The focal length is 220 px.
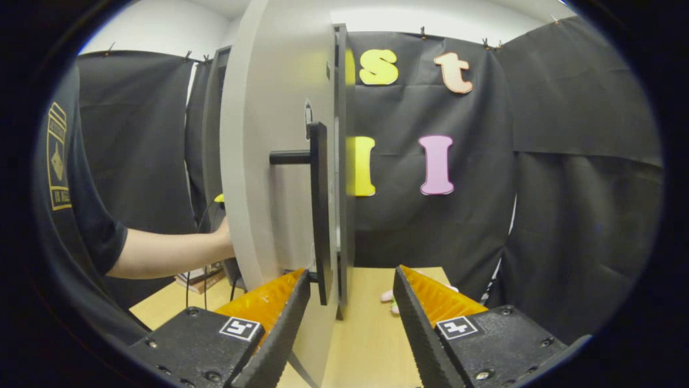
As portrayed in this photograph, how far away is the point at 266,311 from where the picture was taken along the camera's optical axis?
0.278 feet

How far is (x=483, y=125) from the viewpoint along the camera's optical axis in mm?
781

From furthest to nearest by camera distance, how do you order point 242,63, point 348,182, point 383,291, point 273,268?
point 383,291 > point 348,182 > point 273,268 > point 242,63

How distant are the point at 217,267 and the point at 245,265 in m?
0.721

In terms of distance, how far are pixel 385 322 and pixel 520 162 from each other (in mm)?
956

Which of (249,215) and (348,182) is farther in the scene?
(348,182)

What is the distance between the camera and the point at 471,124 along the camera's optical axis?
2.585 feet

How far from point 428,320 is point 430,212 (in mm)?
878

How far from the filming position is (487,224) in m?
0.847

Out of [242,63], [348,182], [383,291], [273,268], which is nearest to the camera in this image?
[242,63]

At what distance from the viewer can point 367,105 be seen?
857 millimetres

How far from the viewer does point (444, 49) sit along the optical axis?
751 mm

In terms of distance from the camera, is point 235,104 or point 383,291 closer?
point 235,104

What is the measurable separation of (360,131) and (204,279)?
915mm

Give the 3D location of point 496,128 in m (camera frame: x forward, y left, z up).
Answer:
(0.771, -0.713, 0.347)

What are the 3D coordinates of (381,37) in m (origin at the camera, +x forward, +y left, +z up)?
(0.793, -0.186, 0.900)

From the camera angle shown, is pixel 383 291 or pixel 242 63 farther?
pixel 383 291

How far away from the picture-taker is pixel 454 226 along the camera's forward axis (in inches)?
34.36

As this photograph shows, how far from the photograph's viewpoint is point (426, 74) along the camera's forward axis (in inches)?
31.46

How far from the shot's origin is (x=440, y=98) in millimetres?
805

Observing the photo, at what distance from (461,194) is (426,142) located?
30.2 centimetres

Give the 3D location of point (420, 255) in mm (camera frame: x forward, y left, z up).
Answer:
(915, -353, -327)

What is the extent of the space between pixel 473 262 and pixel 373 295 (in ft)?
1.958
